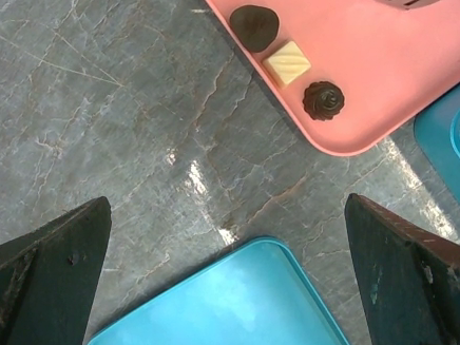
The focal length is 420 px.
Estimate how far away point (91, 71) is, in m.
0.30
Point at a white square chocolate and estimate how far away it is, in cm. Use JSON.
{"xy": [287, 62], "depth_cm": 28.9}
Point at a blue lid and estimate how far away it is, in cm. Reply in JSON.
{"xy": [243, 333], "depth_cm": 32.6}
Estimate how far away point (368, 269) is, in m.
0.12
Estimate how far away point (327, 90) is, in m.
0.29
